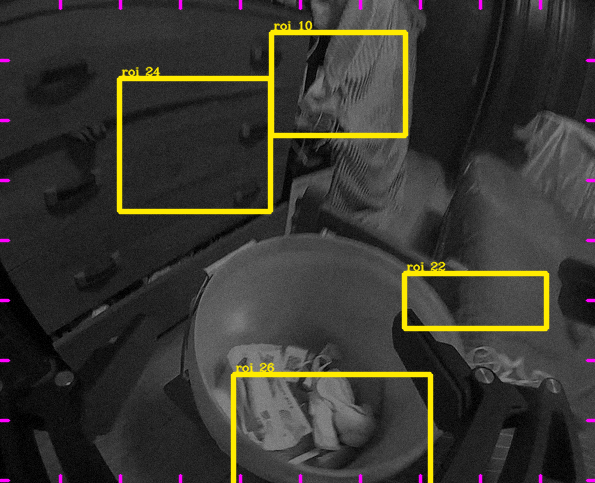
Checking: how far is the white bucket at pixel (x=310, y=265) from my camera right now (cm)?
33.2
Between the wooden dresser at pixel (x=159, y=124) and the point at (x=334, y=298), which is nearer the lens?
point at (x=334, y=298)
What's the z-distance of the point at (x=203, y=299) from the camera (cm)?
21.5
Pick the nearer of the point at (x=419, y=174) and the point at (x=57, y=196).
point at (x=57, y=196)
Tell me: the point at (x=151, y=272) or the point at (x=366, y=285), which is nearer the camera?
point at (x=366, y=285)
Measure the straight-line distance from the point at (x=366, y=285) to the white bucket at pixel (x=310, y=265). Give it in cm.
6.9
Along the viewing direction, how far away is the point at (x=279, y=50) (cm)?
54.8
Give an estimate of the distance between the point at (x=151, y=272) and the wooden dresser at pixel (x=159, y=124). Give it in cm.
32.8
